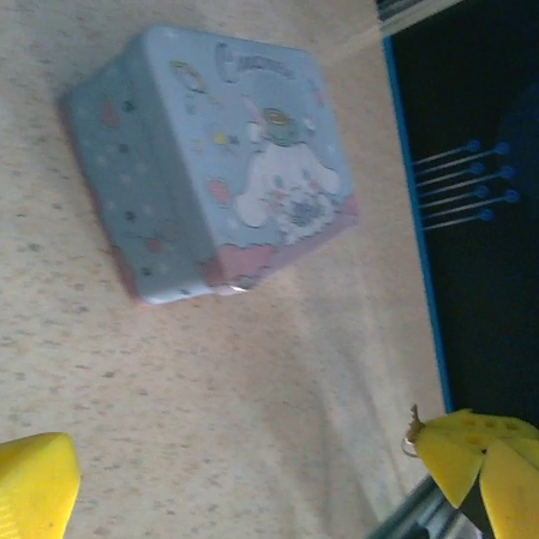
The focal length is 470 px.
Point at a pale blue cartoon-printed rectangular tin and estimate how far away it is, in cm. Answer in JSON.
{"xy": [204, 132], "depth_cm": 22.3}
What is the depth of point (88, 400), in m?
0.23
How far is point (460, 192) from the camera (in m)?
0.72
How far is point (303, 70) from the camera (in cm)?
31.7
